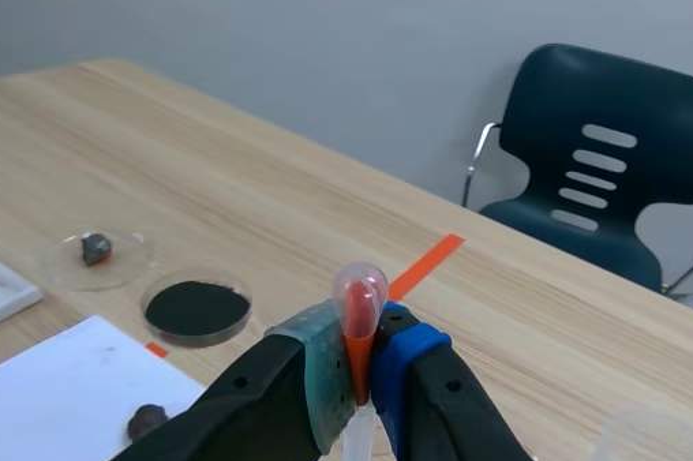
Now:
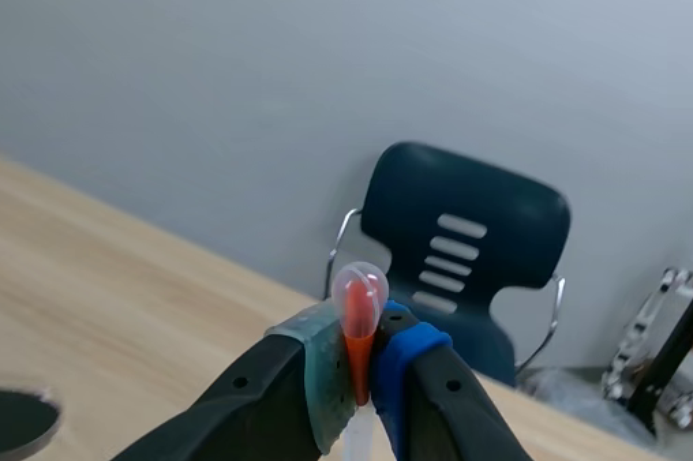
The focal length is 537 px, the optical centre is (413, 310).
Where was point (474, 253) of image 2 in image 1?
[620, 166]
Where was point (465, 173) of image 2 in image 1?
[616, 77]
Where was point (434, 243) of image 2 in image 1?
[577, 156]
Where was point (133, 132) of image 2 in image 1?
[279, 55]
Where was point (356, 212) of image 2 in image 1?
[496, 125]
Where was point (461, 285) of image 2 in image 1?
[605, 202]
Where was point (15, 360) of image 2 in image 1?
[208, 258]
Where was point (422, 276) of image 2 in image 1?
[561, 192]
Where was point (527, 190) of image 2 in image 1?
[687, 91]
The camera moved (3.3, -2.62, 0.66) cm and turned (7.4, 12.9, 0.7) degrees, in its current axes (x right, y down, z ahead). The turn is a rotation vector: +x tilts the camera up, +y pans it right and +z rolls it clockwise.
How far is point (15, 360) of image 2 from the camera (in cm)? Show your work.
In image 1: (208, 258)
Lens distortion: too large to triangulate
Depth by eye: about 45.0 cm
